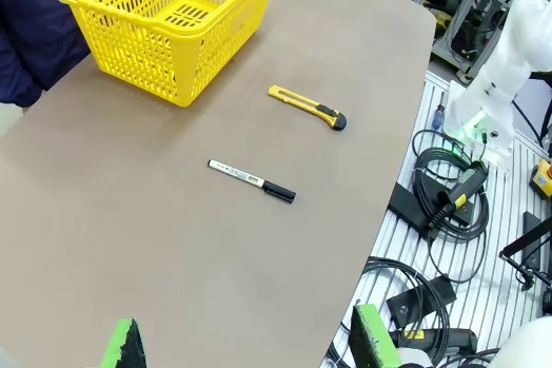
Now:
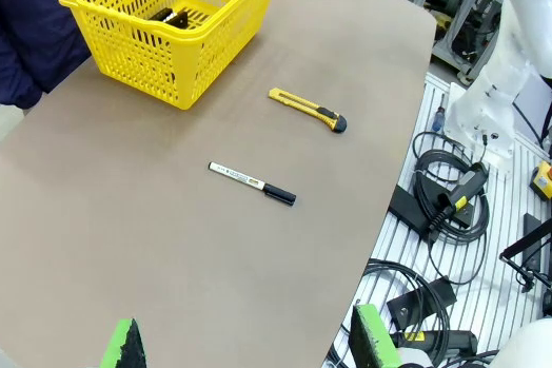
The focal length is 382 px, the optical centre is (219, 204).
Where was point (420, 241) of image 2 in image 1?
[420, 239]
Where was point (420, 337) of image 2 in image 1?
[420, 335]
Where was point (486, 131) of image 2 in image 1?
[485, 129]
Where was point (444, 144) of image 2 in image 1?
[443, 142]
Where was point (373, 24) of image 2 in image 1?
[373, 22]
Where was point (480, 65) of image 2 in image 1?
[480, 64]
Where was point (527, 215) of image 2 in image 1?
[526, 213]
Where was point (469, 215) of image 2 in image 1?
[468, 213]
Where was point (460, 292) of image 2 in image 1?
[460, 290]
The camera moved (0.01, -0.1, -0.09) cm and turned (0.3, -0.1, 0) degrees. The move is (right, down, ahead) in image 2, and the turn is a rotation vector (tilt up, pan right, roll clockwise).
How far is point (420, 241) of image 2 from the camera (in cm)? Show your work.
In image 1: (420, 239)
Lens distortion: too large to triangulate
Depth ≈ 69.8 cm
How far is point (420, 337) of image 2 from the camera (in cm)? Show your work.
In image 1: (420, 335)
Lens distortion: too large to triangulate
Depth ≈ 57.5 cm
